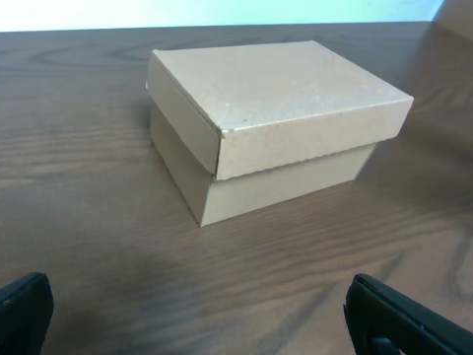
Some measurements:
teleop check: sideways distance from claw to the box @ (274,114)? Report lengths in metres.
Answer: 0.056m right, roughly.
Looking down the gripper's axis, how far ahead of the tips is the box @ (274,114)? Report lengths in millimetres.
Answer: About 153mm along the axis.
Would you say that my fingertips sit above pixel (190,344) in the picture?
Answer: Yes.
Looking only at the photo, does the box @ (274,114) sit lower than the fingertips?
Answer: No.
